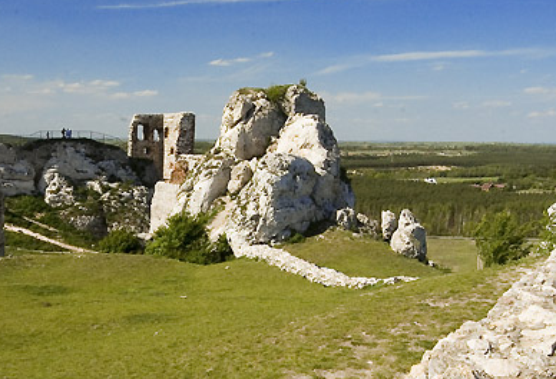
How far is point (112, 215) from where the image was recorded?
4234 centimetres

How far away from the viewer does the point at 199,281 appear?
21.9 metres

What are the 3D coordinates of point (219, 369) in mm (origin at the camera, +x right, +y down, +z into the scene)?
(-1050, 3259, 11068)

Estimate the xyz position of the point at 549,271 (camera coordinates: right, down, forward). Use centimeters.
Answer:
(455, 138, 1062)

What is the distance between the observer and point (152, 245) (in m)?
30.2

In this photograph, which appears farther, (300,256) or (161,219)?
(161,219)

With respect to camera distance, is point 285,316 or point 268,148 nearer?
point 285,316

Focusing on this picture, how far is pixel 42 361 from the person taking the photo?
1251 centimetres

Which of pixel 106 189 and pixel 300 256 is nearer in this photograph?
pixel 300 256

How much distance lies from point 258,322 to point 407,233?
1530cm

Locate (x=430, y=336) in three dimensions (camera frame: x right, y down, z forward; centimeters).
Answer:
(287, 279, 1174)

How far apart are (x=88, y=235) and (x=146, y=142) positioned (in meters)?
12.8

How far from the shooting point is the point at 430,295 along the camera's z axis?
1458 cm

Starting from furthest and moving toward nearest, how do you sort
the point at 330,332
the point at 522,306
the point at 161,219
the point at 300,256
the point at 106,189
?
the point at 106,189 > the point at 161,219 > the point at 300,256 > the point at 330,332 > the point at 522,306

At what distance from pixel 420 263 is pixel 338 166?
790 centimetres

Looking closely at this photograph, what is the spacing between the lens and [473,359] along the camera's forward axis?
7137 millimetres

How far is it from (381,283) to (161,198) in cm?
2111

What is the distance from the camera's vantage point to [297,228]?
92.3 feet

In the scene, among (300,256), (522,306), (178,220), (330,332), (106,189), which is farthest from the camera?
(106,189)

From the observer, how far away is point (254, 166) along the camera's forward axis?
32035mm

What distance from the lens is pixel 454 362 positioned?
23.3 ft

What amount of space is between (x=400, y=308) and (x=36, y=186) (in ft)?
118

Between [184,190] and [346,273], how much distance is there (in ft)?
42.9
